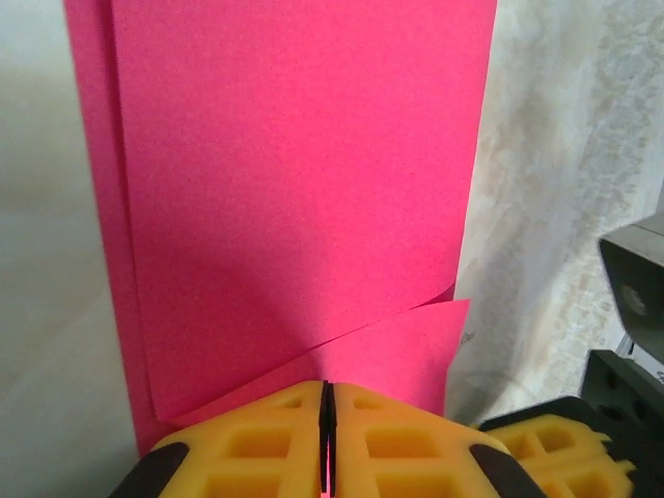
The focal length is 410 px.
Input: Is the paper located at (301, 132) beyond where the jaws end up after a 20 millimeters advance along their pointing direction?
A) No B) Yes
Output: A)
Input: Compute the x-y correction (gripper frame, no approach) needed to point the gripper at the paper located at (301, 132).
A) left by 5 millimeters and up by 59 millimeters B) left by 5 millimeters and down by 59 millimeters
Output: A)
